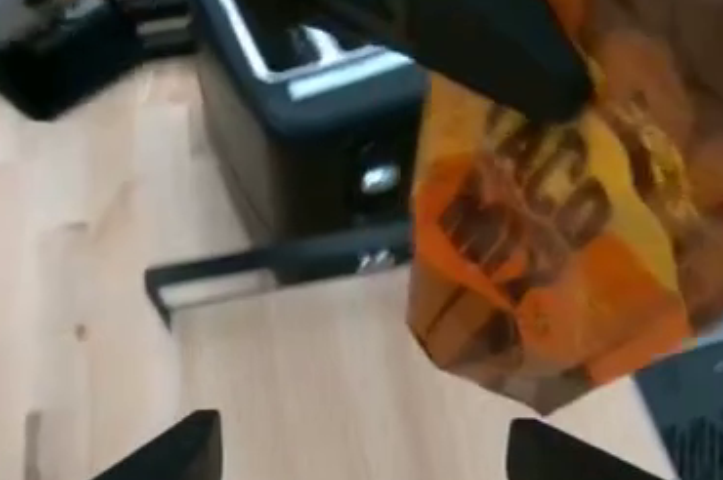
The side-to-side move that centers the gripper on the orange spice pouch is 0.036 metres right.
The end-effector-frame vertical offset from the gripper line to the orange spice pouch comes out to 0.038 metres up.
